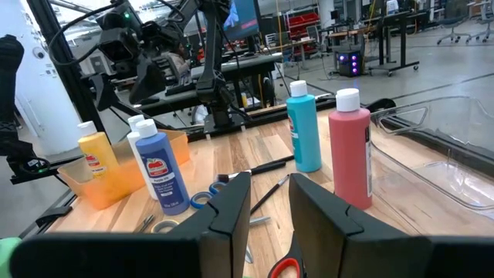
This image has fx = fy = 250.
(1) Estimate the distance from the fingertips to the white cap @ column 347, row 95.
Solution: 23.0 cm
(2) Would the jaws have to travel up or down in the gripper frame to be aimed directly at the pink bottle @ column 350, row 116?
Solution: down
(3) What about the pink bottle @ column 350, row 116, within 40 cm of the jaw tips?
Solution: yes
